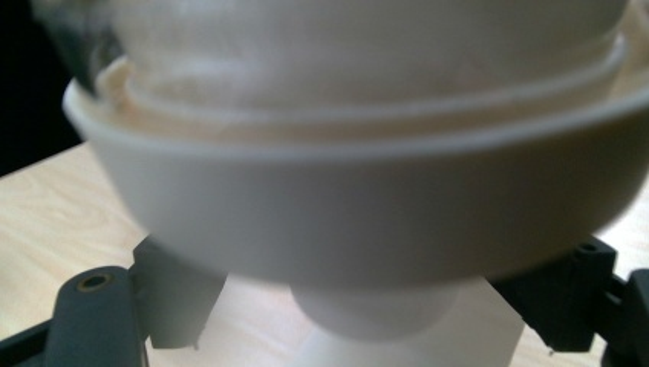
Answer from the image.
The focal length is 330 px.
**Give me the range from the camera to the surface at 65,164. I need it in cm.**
Roughly 47.1 centimetres from the viewpoint.

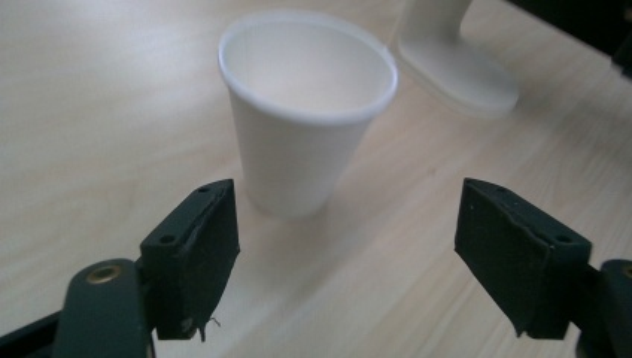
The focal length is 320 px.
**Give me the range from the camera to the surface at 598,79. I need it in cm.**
Roughly 38.1 centimetres from the viewpoint.

